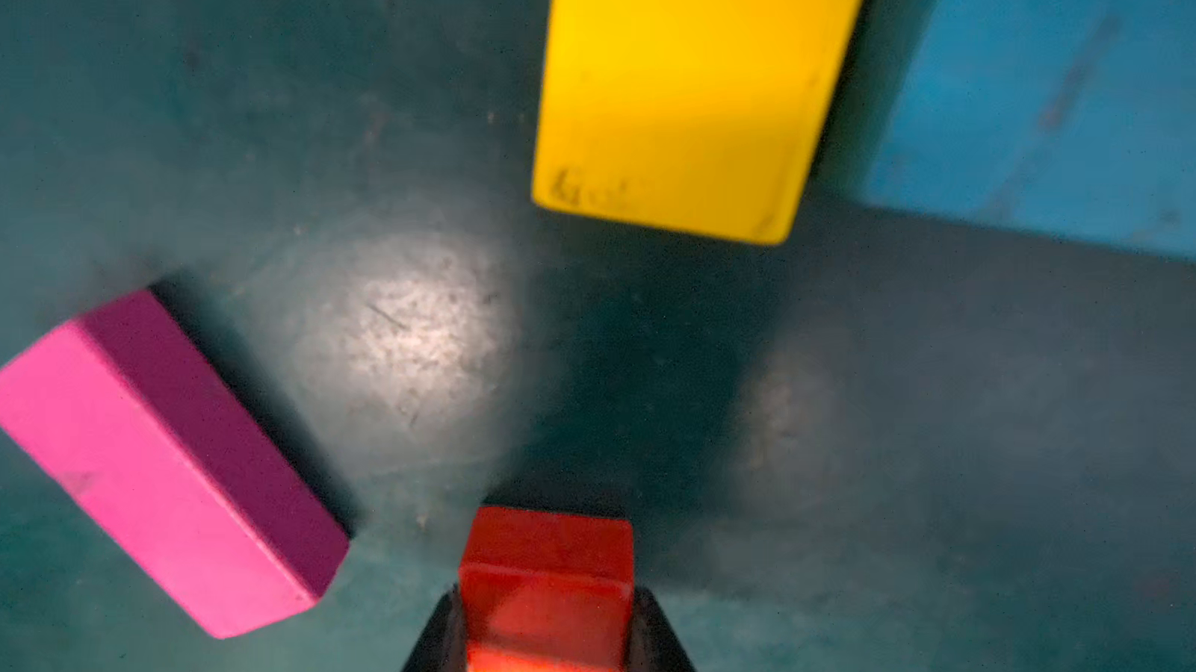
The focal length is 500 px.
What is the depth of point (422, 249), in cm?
8.0
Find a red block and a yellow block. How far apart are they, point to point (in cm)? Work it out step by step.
Red block: pixel (544, 667), depth ≈ 9.3 cm
Yellow block: pixel (695, 77), depth ≈ 5.4 cm
Offset in the image plane ≈ 8.3 cm
Depth offset = 9.3 − 5.4 = 3.9 cm
Straight-line distance = √(offset in the image plane² + depth offset²) = √(8.3² + 3.9²) = 9.2 cm
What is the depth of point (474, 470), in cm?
9.5
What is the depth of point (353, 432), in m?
0.095
